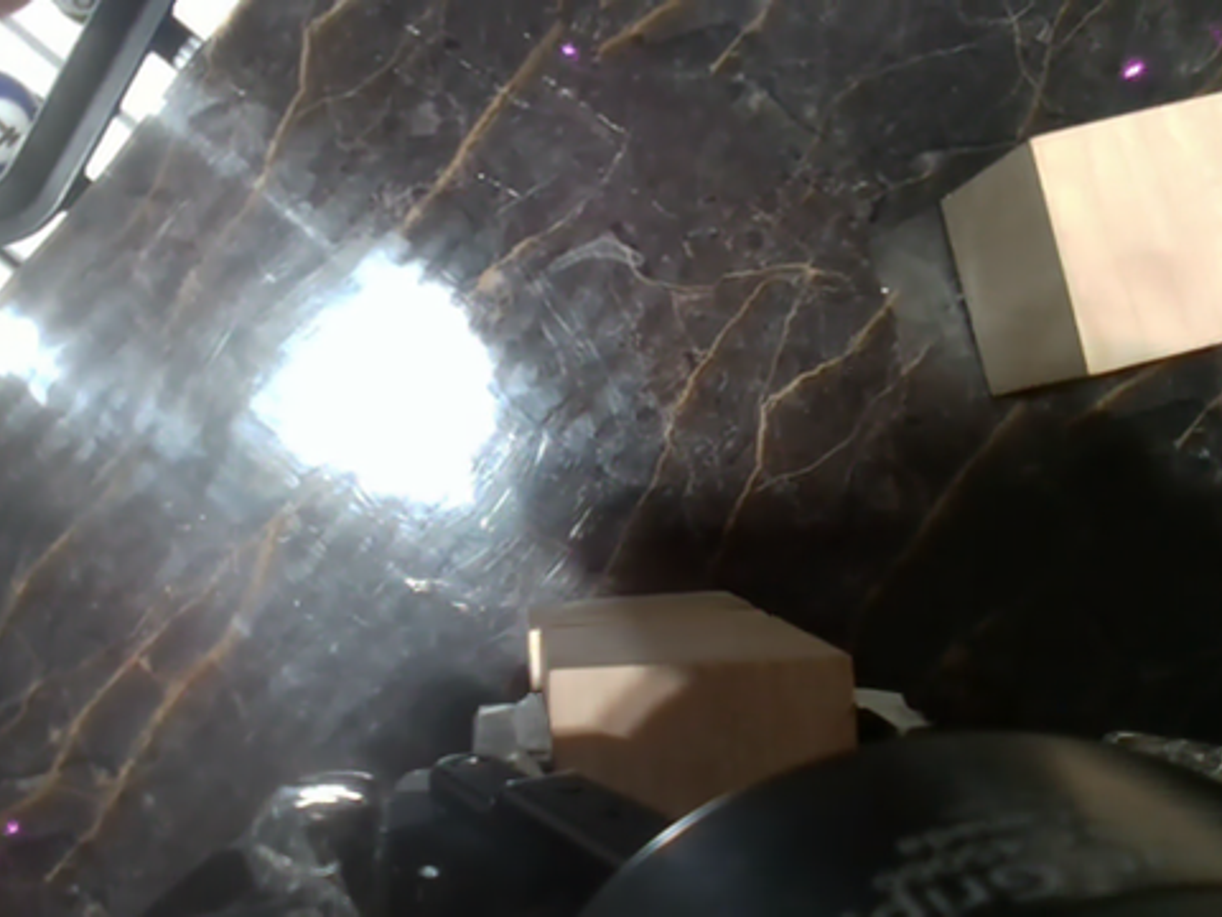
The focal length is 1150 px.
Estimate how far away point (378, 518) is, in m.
0.29
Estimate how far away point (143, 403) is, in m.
0.29
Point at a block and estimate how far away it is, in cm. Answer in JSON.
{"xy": [1113, 230], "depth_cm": 23.6}
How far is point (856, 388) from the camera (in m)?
0.29
